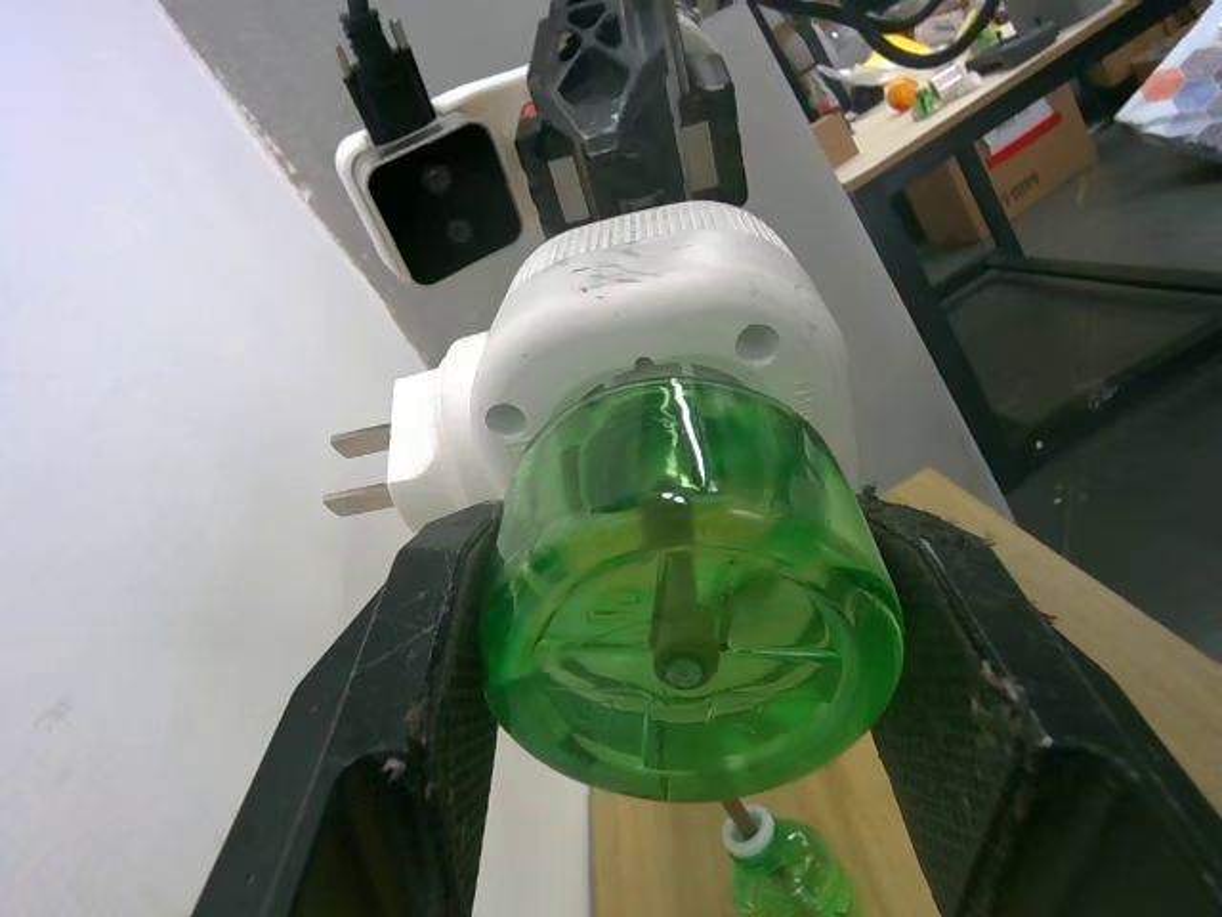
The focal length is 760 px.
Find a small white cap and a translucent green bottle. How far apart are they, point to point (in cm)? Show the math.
Small white cap: at (739, 849), depth ≈ 27.3 cm
Translucent green bottle: at (694, 640), depth ≈ 7.4 cm
Offset in the image plane ≈ 13.3 cm
Depth offset = 27.3 − 7.4 = 19.9 cm
Total distance = √(offset in the image plane² + depth offset²) = √(13.3² + 19.9²) = 23.9 cm
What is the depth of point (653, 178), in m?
0.14
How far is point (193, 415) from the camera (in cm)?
34.0
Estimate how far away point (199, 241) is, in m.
0.42
